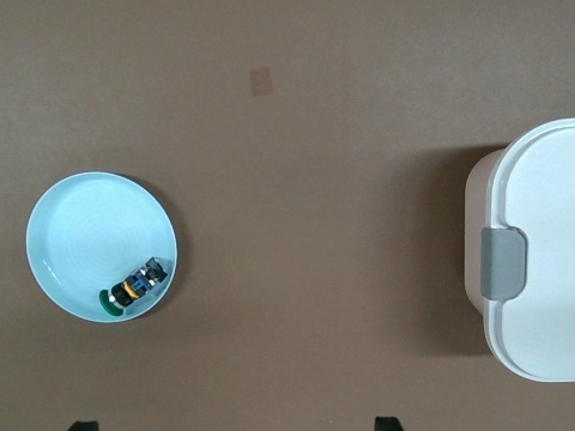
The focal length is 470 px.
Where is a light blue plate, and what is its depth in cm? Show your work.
Location: (96, 226)
Edge pixels: (26, 247), (176, 247)
Apparent span = 176 - 26 = 150 px
True span ≈ 18.5 cm
Depth = focal length × true span / apparent span = 470 × 18.5 / 150 = 58.0 cm
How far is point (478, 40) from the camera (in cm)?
50.7
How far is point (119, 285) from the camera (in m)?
0.547
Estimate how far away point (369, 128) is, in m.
0.530
